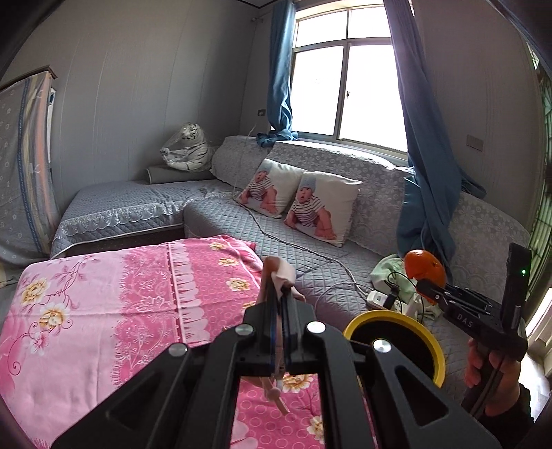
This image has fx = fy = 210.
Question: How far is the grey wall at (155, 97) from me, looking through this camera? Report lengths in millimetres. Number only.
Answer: 1589

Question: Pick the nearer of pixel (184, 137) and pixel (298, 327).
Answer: pixel (298, 327)

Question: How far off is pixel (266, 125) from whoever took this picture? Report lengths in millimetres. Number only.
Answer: 2057

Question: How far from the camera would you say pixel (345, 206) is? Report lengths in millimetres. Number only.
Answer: 1071

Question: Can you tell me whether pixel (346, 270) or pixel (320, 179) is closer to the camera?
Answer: pixel (346, 270)

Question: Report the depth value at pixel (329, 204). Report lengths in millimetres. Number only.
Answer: 1087

